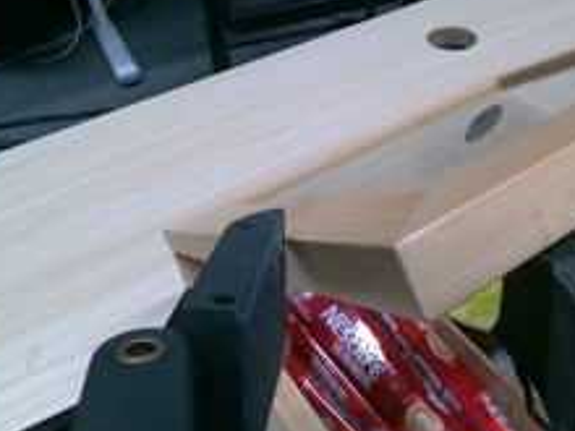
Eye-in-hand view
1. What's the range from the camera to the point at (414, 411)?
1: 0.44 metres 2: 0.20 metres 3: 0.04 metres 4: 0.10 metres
2
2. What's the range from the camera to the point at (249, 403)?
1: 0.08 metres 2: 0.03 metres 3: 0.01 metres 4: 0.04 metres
1
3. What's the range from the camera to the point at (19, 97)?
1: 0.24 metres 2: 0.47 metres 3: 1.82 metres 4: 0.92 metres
3
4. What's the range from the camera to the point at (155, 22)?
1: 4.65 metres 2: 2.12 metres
2
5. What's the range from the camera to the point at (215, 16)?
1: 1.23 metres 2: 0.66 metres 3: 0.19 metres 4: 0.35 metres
1
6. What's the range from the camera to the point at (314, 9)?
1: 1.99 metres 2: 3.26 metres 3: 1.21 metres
3
